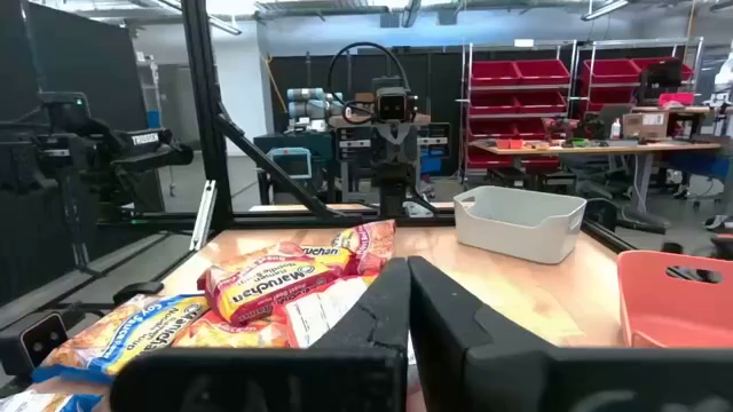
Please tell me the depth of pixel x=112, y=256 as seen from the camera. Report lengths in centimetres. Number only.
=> 305.3
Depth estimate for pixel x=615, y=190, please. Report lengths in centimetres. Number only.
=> 355.2
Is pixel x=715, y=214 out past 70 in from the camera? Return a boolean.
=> True
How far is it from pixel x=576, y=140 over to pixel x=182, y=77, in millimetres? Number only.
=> 4061
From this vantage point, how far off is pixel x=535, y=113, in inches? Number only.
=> 144.6
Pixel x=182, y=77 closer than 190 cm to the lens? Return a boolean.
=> False
